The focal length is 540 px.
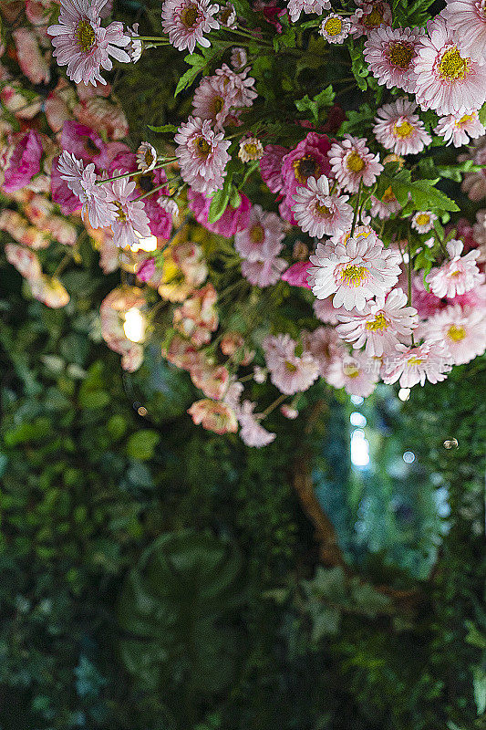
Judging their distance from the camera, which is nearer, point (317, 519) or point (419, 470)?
point (317, 519)

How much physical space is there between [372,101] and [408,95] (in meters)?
0.04

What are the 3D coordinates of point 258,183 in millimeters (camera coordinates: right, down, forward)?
(23, -272, 812)

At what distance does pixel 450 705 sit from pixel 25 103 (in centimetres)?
134

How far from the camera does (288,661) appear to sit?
58.6 inches

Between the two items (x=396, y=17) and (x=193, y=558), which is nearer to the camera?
(x=396, y=17)

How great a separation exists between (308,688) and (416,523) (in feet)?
3.65

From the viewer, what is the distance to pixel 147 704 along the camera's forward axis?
1471 mm

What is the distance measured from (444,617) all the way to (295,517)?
0.54 meters

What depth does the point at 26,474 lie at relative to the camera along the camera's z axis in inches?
57.8

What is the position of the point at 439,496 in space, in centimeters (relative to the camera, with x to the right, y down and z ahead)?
(91, 61, 250)

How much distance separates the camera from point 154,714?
4.83 feet

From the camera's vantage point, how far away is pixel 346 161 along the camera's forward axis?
0.56 meters

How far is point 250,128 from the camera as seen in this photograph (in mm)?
598

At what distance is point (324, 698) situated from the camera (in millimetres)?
1431

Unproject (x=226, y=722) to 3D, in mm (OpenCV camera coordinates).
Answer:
(-44, 967, 1464)

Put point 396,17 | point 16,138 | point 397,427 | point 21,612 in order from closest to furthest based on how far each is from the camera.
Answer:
point 396,17 < point 16,138 < point 21,612 < point 397,427

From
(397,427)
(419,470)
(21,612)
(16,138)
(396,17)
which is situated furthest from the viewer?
(419,470)

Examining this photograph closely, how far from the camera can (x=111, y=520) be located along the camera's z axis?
1545 millimetres

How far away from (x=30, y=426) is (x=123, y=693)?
0.79m

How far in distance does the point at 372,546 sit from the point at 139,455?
1158 mm

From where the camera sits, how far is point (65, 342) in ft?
4.85

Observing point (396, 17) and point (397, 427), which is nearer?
point (396, 17)
